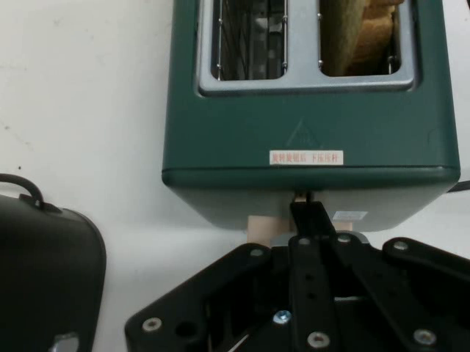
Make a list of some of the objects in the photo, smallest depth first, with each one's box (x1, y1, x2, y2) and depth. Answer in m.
- green toaster: [162, 0, 460, 231]; 0.190 m
- bread slice: [321, 0, 404, 76]; 0.203 m

